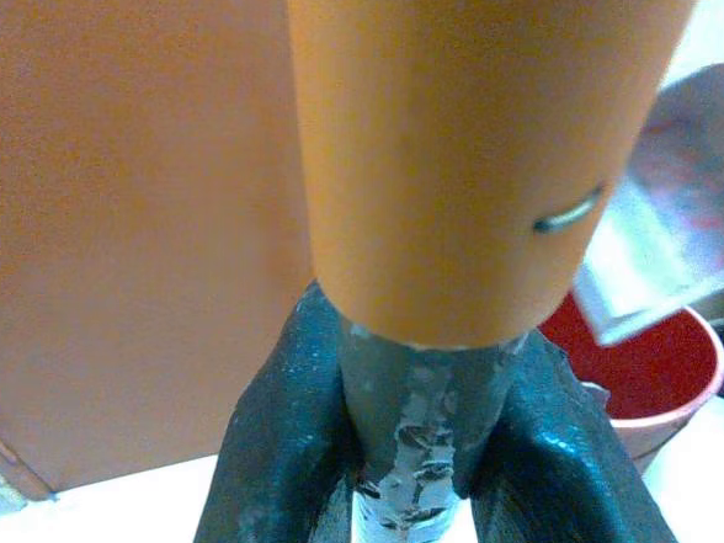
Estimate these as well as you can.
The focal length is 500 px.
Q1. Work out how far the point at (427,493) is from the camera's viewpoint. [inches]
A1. 2.8 in.

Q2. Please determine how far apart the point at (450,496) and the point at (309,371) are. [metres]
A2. 0.030 m.

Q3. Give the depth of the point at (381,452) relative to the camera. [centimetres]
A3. 6.6 cm.

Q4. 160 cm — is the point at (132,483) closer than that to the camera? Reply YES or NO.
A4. YES.

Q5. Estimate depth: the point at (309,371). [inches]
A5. 2.5 in.

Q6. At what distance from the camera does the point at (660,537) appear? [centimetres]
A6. 5.2 cm.

